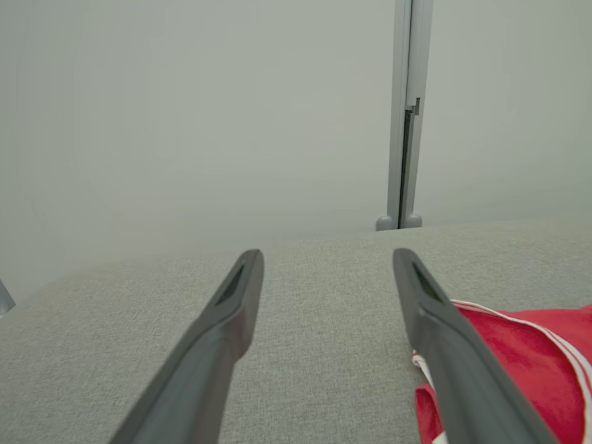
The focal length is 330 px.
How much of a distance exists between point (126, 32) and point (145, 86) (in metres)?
0.09

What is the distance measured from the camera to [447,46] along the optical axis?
0.62 meters

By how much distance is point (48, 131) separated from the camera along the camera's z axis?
27.44 inches

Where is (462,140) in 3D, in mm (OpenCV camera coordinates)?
(373, -184, 694)

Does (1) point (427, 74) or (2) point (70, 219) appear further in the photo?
(2) point (70, 219)

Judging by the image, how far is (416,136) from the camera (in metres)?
0.69

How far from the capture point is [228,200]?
76.0 centimetres

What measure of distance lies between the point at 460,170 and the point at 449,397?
2.509 ft

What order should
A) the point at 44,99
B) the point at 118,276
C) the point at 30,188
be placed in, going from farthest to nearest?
1. the point at 30,188
2. the point at 44,99
3. the point at 118,276

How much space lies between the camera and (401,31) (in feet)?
2.02

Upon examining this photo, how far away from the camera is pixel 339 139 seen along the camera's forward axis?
702 millimetres

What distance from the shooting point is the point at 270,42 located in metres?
0.63

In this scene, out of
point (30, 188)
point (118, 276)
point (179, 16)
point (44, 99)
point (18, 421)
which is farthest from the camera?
point (30, 188)

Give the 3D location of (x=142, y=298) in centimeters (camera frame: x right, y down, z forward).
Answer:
(-16.2, 8.2, 36.2)

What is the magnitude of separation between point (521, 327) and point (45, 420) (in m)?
0.34

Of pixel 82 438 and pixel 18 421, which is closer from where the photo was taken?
pixel 82 438

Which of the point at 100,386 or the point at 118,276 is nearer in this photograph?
the point at 100,386

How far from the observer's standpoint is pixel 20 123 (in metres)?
0.69

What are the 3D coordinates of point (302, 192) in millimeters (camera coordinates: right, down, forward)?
(18, -67, 753)

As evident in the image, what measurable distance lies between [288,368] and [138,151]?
62.3 centimetres

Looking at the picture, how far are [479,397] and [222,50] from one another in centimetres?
70.2

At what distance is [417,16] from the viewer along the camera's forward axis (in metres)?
0.60

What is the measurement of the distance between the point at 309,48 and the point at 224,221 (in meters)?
0.41
